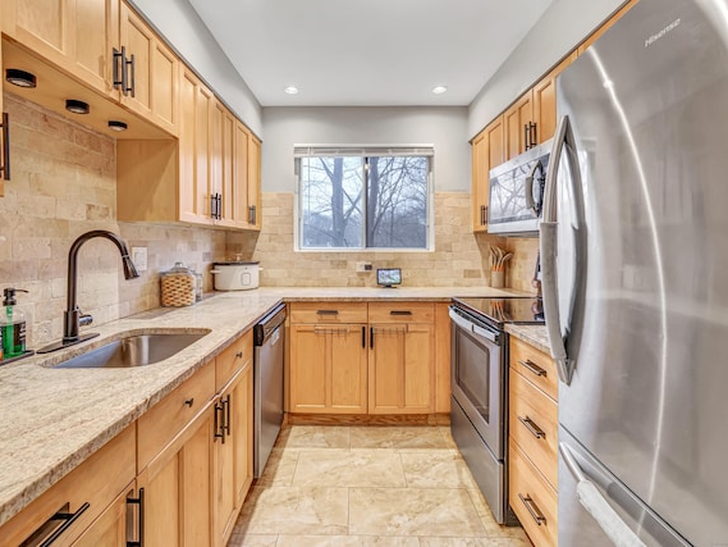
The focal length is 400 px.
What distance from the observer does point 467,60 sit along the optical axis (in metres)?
2.76

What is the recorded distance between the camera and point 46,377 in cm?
104

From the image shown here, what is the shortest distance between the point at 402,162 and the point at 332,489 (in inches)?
106

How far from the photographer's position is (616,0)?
5.38ft

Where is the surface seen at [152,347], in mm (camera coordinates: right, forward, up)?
(-913, 1692, -321)

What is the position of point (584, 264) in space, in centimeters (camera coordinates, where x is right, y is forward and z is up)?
(57, 107, 2)

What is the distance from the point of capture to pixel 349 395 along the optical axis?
2.88m

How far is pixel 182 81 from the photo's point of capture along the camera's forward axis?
1.96 metres

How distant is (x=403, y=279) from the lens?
3569 millimetres

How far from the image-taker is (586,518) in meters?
1.09

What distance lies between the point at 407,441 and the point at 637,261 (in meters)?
2.20

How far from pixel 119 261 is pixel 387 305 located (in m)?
1.69

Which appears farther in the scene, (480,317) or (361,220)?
(361,220)

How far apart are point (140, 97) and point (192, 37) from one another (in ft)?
2.35

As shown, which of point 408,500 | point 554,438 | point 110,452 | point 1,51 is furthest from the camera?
point 408,500

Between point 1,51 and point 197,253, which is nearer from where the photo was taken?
point 1,51

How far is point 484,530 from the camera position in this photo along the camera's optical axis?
1.87m

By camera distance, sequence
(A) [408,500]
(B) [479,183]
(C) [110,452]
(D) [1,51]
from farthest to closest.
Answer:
(B) [479,183], (A) [408,500], (D) [1,51], (C) [110,452]

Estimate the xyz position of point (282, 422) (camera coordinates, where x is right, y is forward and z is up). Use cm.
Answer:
(-58, 279, -104)

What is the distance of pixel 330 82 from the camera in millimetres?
3042

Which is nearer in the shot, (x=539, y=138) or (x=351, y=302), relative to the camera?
(x=539, y=138)

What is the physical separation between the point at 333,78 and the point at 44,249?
2.26 meters

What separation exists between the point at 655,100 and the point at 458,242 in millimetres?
2763
